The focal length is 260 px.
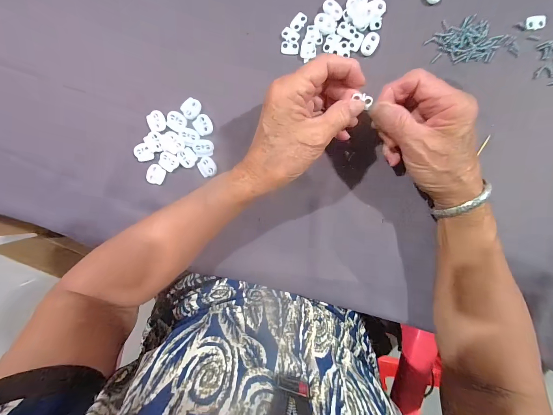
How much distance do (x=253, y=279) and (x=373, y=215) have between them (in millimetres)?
161

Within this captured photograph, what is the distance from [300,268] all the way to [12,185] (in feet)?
3.08

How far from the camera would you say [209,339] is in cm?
22.0

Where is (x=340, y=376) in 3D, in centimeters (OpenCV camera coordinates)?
(5.6, 14.8, 22.6)

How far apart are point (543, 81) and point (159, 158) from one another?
1.379 ft

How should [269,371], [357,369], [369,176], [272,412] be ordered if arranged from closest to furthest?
1. [272,412]
2. [269,371]
3. [357,369]
4. [369,176]

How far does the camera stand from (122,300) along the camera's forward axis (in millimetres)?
249

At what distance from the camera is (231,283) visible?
12.65 inches

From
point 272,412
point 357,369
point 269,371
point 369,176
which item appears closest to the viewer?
point 272,412

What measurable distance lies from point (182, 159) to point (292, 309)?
20.1 centimetres

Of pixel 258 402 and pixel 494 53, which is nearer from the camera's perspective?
pixel 258 402

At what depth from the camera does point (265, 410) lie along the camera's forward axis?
175 mm

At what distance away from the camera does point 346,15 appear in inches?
10.31

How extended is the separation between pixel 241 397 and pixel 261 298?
0.376 feet

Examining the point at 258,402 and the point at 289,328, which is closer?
the point at 258,402

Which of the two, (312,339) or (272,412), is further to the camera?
(312,339)

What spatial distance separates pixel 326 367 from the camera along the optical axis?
0.23m

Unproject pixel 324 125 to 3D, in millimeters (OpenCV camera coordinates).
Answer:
(39, -67, 209)

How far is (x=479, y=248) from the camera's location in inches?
9.25

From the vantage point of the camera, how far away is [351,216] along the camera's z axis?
0.29 meters

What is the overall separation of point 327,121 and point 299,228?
0.433 feet

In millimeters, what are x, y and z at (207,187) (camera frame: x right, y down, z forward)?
(-62, -18, 233)

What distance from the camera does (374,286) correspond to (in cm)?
30.1
